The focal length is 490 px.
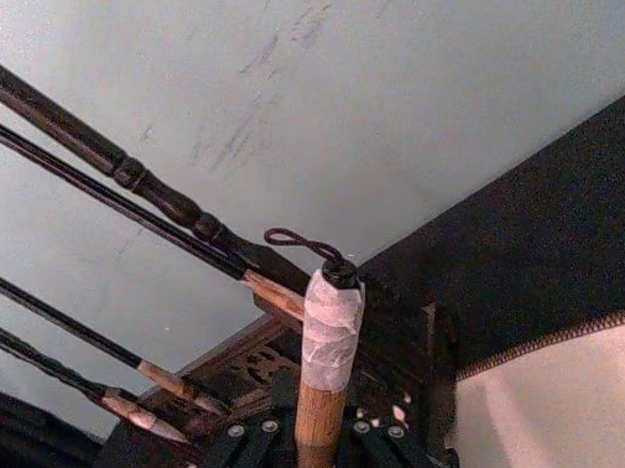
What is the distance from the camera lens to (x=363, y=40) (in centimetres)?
30.9

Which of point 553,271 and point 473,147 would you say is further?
point 473,147

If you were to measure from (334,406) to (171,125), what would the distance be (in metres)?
0.307

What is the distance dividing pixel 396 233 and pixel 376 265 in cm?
3.3

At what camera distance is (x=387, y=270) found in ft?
1.328

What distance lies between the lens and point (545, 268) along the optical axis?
26.9 cm

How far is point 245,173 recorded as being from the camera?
408 mm

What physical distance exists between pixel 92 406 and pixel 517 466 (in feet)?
2.843

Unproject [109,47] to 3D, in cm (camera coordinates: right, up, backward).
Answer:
(-14.9, 13.7, -34.7)

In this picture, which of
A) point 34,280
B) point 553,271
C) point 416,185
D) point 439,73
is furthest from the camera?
point 34,280

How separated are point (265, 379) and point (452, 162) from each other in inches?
7.98

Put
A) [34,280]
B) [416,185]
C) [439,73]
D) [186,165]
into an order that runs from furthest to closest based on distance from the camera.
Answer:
[34,280]
[186,165]
[416,185]
[439,73]

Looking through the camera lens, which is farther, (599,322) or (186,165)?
(186,165)

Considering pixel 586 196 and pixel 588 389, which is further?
pixel 586 196

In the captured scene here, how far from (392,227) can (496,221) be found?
10.7 centimetres

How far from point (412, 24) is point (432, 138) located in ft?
0.273

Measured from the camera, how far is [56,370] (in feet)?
1.156

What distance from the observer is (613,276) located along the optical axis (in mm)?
232

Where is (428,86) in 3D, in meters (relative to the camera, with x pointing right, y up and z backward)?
(0.076, 0.097, -0.322)

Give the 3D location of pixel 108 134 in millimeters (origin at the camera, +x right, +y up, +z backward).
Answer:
(-174, 85, -406)

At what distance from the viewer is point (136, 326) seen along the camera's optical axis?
0.633m

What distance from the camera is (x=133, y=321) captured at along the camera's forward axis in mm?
624

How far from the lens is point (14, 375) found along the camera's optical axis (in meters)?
0.856
